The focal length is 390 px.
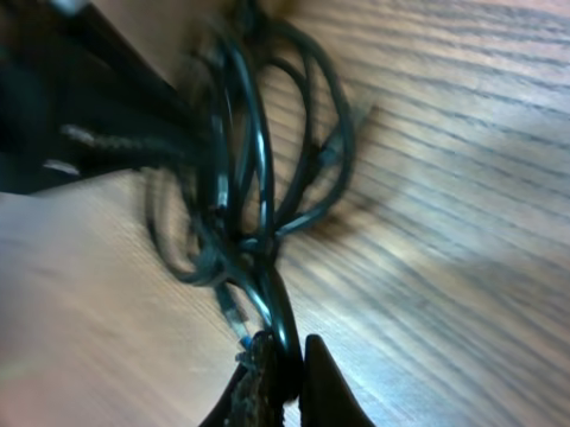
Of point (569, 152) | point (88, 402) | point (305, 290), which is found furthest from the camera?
point (88, 402)

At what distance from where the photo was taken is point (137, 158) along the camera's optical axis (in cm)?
17.3

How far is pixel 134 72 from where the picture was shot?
0.168 meters

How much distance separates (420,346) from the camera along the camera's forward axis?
161 millimetres

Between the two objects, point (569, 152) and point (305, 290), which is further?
point (305, 290)

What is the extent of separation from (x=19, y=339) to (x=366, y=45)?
35.4 cm

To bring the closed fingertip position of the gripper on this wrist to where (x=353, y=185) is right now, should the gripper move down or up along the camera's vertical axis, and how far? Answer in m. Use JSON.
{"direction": "up", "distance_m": 0.047}

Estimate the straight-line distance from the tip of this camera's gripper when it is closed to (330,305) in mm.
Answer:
89

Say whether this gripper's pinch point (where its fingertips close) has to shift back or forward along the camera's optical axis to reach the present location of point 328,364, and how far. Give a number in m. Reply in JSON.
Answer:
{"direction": "back", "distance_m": 0.020}

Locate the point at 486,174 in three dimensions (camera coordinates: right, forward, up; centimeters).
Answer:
(7.7, 14.5, 1.5)

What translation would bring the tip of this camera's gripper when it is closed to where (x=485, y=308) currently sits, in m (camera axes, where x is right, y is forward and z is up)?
(0.075, 0.053, -0.003)

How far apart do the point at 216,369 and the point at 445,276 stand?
0.455 ft

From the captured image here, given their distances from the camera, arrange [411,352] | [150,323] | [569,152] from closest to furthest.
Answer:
[569,152] < [411,352] < [150,323]

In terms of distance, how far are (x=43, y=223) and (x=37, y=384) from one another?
0.134 meters

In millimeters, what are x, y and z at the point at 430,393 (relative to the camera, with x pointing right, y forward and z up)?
(62, 160, -76)

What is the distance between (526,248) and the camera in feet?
0.457

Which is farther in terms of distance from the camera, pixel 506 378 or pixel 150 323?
pixel 150 323

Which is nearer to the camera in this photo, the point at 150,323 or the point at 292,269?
the point at 292,269

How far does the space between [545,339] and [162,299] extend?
0.199 metres

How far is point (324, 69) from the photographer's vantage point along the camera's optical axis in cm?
17.5

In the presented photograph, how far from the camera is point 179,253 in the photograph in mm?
229

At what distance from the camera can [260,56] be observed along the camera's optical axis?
0.189 m

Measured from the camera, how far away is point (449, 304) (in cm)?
15.4

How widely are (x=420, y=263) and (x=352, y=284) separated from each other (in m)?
0.033

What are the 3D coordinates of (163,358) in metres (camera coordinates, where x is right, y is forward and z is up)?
(-0.076, 0.242, -0.091)

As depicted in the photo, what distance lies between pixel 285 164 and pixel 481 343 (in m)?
0.115

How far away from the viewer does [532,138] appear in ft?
0.446
